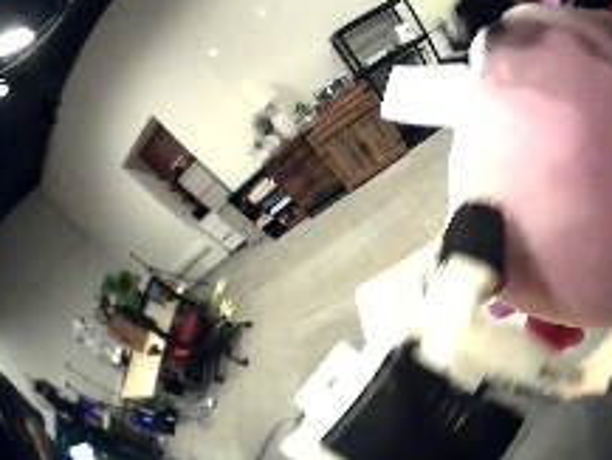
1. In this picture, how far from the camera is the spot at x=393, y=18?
1.6 metres
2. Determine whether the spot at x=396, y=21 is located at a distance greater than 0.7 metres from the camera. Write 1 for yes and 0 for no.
1
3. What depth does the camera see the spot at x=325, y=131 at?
2.0 metres
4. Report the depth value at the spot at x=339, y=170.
2.2 metres
